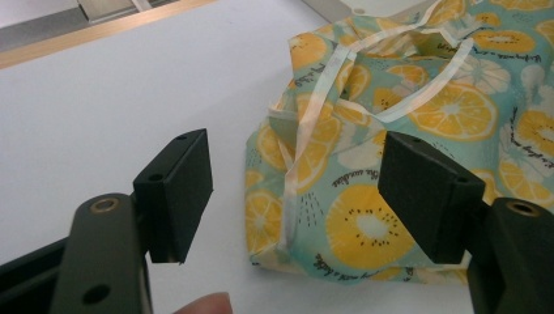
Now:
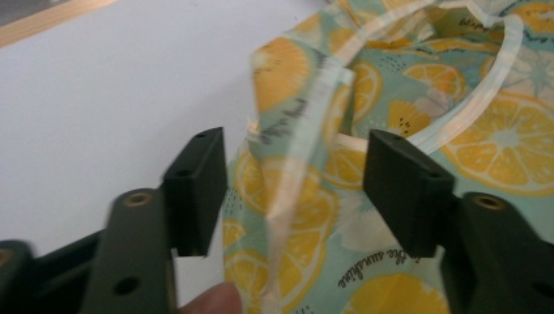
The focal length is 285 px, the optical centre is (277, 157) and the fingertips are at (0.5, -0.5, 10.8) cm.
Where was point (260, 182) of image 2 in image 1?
[276, 147]
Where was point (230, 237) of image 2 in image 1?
[251, 181]
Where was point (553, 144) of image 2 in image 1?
[480, 112]
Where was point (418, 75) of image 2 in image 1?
[396, 71]
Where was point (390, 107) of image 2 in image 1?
[375, 93]
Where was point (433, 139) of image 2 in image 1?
[402, 109]
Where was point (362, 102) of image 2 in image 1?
[356, 89]
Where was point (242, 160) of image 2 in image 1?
[263, 131]
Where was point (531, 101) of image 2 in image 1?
[470, 88]
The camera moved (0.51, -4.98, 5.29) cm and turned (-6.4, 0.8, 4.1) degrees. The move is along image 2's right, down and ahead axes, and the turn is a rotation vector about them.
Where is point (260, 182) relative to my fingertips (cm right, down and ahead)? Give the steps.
Match in image 1: (276, 147)
Lens distortion: small
With the camera's turn undone = (276, 147) rotated by (6.4, -0.8, -4.1) degrees = (270, 115)
Disparity in y = 115 - 182 = -67 px
Pixels from centre = 115 - 157 = -42 px
Depth = (focal length × move down - pixels from centre × move ahead) / disparity = (285 × (-4.98) - (-42) × 5.29) / (-67) = (-1419.3 - (-222.18)) / (-67) = -1197.12 / (-67) = 17.9 cm
Right of the camera = (x - centre x) × depth / focal length = (260 - 277) × 17.9 / 285 = -1.1 cm
Down from the camera = (y - centre y) × depth / focal length = (182 - 157) × 17.9 / 285 = 1.6 cm
Offset = (right, down, depth) - fingertips = (-1.1, 1.6, 17.9) - (0.5, -0.5, 10.8) = (-1.6, 2.1, 7.1) cm
Between the fingers? no
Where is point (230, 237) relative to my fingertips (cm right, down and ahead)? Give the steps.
Match in image 1: (251, 181)
Lens distortion: small
With the camera's turn undone = (251, 181) rotated by (6.4, -0.8, -4.1) degrees = (248, 151)
Disparity in y = 151 - 237 = -86 px
Pixels from centre = 151 - 157 = -6 px
Depth = (focal length × move down - pixels from centre × move ahead) / disparity = (285 × (-4.98) - (-6) × 5.29) / (-86) = (-1419.3 - (-31.74)) / (-86) = -1387.56 / (-86) = 16.1 cm
Right of the camera = (x - centre x) × depth / focal length = (230 - 277) × 16.1 / 285 = -2.7 cm
Down from the camera = (y - centre y) × depth / focal length = (237 - 157) × 16.1 / 285 = 4.5 cm
Offset = (right, down, depth) - fingertips = (-2.7, 4.5, 16.1) - (0.5, -0.5, 10.8) = (-3.2, 5.0, 5.3) cm
Between the fingers? no
